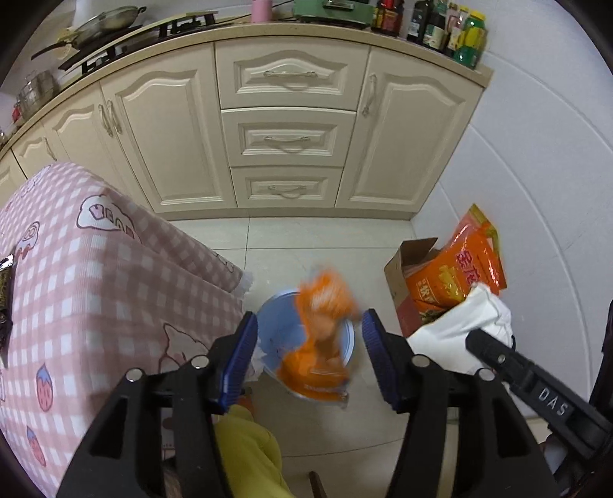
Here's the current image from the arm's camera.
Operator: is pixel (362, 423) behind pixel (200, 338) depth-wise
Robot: yes
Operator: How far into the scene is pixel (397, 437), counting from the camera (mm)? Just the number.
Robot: 611
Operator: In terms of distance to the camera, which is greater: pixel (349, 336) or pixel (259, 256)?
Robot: pixel (259, 256)
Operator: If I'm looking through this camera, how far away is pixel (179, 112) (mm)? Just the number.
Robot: 539
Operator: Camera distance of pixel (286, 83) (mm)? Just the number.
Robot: 519
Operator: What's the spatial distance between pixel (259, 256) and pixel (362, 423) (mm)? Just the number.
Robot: 743
